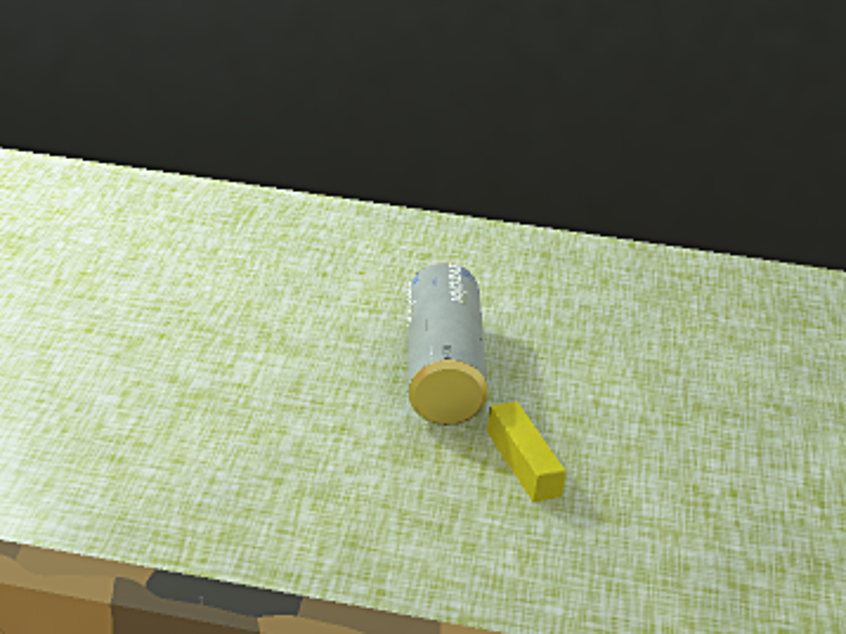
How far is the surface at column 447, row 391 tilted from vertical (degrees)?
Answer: 0 degrees
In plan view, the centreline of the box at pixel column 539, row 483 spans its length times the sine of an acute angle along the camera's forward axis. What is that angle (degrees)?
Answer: 69 degrees
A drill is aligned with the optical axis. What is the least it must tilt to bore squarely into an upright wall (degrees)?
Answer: 32 degrees
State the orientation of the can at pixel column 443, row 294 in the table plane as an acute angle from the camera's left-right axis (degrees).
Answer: 89 degrees
